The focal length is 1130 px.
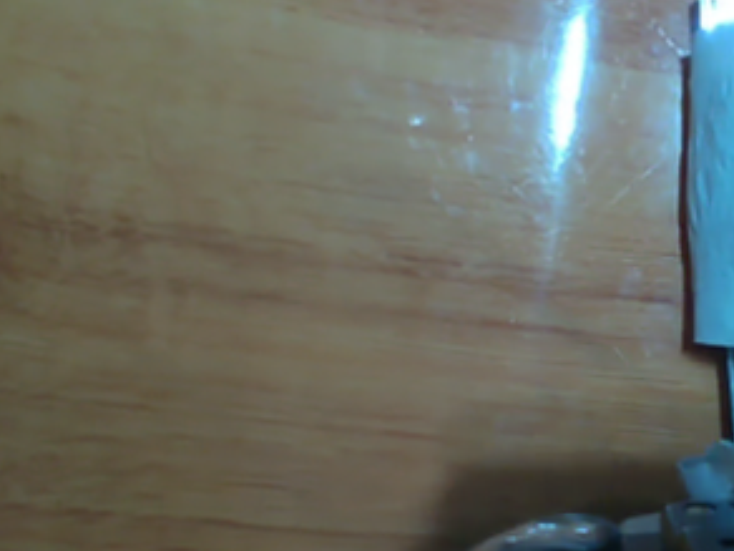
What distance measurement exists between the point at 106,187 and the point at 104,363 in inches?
2.52

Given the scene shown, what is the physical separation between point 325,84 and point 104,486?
16.6cm

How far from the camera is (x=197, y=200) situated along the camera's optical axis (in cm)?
43.0

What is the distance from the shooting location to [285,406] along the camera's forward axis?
427mm

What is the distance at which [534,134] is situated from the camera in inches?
16.19

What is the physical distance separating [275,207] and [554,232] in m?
0.102

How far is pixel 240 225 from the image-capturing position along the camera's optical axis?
428mm

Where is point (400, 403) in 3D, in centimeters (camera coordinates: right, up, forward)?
(1.2, -4.7, 42.1)

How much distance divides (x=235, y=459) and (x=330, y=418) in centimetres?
3.7

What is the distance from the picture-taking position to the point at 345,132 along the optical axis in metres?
0.421

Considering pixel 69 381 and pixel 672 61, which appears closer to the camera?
pixel 672 61

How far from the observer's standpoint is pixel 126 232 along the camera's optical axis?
17.09 inches

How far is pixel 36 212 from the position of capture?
439 mm

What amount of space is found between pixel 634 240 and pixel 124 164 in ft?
0.617

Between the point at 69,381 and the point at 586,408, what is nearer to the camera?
the point at 586,408

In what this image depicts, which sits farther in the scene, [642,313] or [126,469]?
[126,469]

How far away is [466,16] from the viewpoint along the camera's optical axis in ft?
1.358

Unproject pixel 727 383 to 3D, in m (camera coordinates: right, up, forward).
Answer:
(0.130, -0.040, 0.402)

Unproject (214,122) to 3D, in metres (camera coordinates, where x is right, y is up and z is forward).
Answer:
(-0.055, 0.056, 0.428)

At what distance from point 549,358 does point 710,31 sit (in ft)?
0.428

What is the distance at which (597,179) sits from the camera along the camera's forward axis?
408 mm
